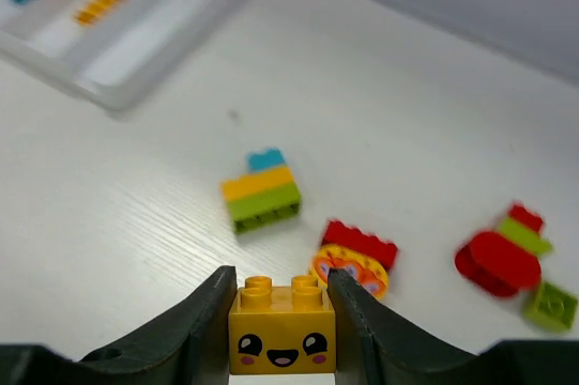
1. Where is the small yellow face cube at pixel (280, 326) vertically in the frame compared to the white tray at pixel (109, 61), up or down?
down
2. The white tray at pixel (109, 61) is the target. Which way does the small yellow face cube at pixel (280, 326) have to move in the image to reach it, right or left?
left
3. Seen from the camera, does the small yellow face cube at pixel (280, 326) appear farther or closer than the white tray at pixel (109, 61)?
closer
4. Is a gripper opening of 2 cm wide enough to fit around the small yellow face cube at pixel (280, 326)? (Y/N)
N
